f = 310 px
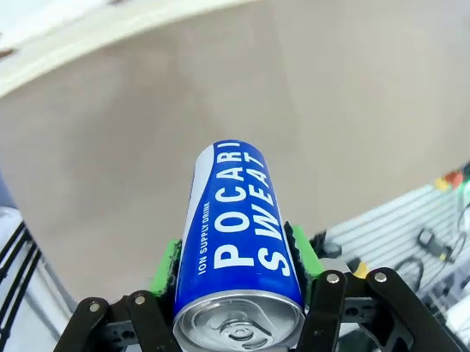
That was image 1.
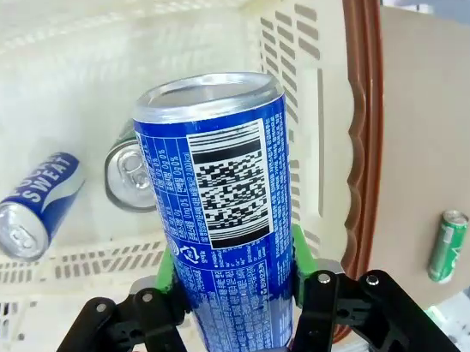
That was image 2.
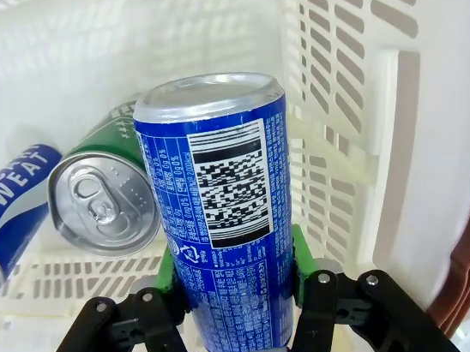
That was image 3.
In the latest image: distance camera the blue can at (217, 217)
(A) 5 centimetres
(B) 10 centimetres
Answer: (B) 10 centimetres
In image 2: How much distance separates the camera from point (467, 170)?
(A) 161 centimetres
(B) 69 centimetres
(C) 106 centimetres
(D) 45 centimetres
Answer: (D) 45 centimetres
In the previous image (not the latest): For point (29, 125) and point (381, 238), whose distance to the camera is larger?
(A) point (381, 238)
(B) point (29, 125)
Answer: (A) point (381, 238)
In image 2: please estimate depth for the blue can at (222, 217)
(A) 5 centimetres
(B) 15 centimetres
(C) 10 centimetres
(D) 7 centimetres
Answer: (C) 10 centimetres
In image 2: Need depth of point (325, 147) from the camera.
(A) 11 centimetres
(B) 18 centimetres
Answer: (B) 18 centimetres
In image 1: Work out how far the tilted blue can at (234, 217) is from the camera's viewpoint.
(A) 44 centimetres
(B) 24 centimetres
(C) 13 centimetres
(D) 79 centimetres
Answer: (C) 13 centimetres
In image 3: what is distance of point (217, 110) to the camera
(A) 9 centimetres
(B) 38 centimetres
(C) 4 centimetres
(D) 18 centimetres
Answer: (A) 9 centimetres
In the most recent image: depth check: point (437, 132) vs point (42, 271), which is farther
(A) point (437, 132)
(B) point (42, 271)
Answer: (B) point (42, 271)
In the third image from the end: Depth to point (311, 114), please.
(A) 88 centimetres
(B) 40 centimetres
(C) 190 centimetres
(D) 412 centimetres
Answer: (B) 40 centimetres
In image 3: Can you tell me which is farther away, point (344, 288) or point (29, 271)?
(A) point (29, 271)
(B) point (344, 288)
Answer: (A) point (29, 271)
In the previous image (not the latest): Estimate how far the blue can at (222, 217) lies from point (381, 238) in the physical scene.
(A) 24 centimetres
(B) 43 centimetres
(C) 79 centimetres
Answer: (B) 43 centimetres
